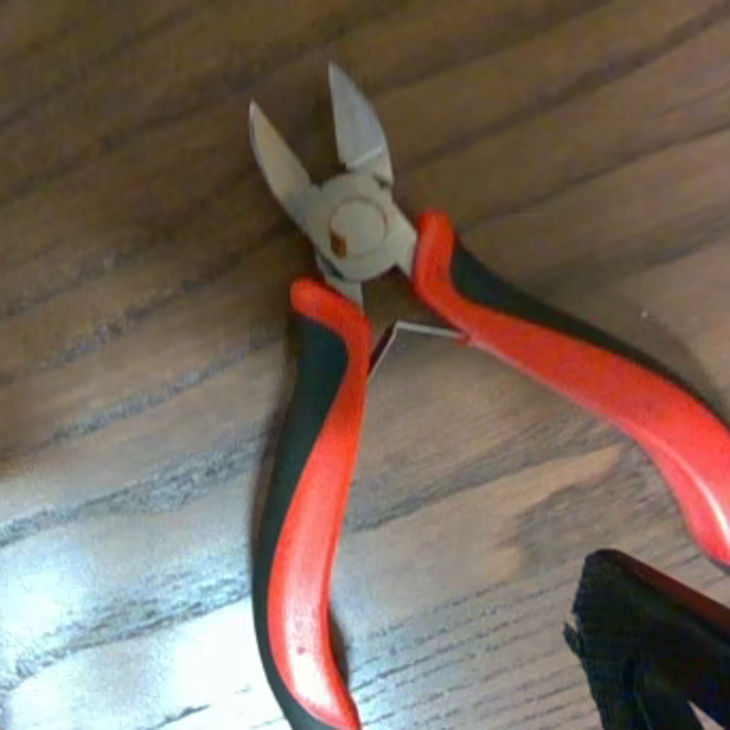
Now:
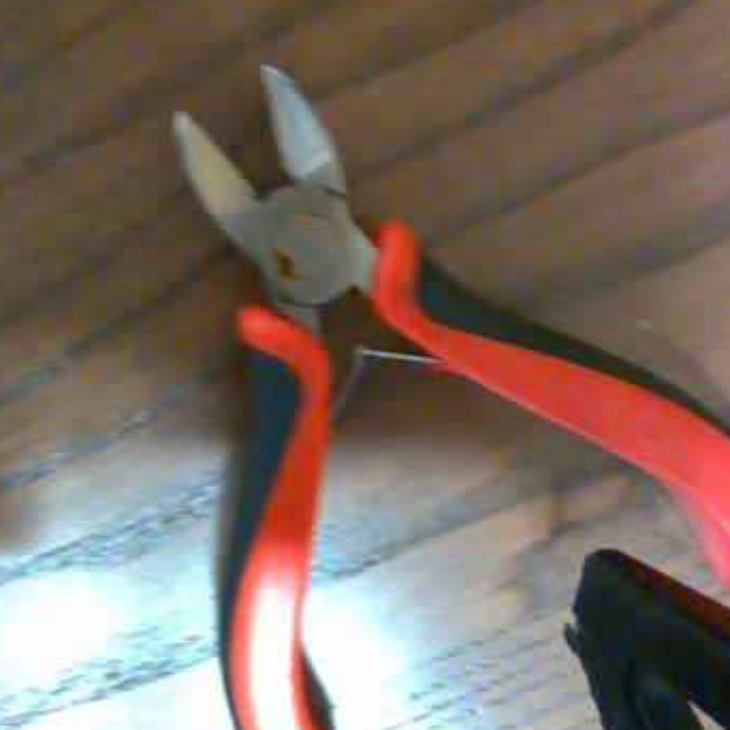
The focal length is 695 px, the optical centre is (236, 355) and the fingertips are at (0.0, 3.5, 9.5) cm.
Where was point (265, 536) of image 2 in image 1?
[303, 496]
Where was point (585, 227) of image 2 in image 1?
[598, 223]
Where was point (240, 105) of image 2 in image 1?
[300, 99]
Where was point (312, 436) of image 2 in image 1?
[350, 401]
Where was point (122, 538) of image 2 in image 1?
[167, 488]
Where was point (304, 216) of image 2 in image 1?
[355, 201]
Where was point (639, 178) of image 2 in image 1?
[647, 182]
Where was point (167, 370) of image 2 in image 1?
[220, 335]
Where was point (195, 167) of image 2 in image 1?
[261, 152]
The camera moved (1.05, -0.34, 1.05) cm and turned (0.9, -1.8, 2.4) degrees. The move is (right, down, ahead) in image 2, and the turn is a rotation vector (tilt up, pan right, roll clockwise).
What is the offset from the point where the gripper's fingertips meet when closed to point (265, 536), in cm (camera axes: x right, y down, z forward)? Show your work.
In image 1: (303, 496)
Lens distortion: small
With the camera's turn undone = (303, 496) rotated by (-0.9, 1.8, -2.4) degrees = (331, 505)
Shift in x = 331 − 265 = 66 px
Pixels from centre = 331 − 236 = 95 px
Depth = (focal length × move right − pixels from centre × move ahead) / shift = (695 × 1.05 − 95 × 1.05) / 66 = (729.75 − 99.75) / 66 = 630 / 66 = 9.5 cm
Right of the camera = (x − centre x) × depth / focal length = (265 − 236) × 9.5 / 695 = 0.4 cm
Down from the camera = (y − centre y) × depth / focal length = (536 − 355) × 9.5 / 695 = 2.5 cm
From the fingertips = (right, down, depth) − fingertips = (0.4, 2.5, 9.5) − (0.0, 3.5, 9.5) = (0.4, -1.0, 0.0) cm
Is that point where the fingertips would close? yes
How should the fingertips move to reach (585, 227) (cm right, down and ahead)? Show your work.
In image 1: (598, 223)
Lens distortion: small
With the camera's turn undone = (598, 223) rotated by (-0.9, 1.8, -2.4) degrees = (619, 216)
Shift in x = 619 − 585 = 34 px
Pixels from centre = 619 − 236 = 383 px
Depth = (focal length × move right − pixels from centre × move ahead) / shift = (695 × 1.05 − 383 × 1.05) / 34 = (729.75 − 402.15) / 34 = 327.6 / 34 = 9.6 cm
Right of the camera = (x − centre x) × depth / focal length = (585 − 236) × 9.6 / 695 = 4.8 cm
Down from the camera = (y − centre y) × depth / focal length = (227 − 355) × 9.6 / 695 = -1.8 cm
From the fingertips = (right, down, depth) − fingertips = (4.8, -1.8, 9.6) − (0.0, 3.5, 9.5) = (4.8, -5.3, 0.1) cm
Is that point where the fingertips would close? no
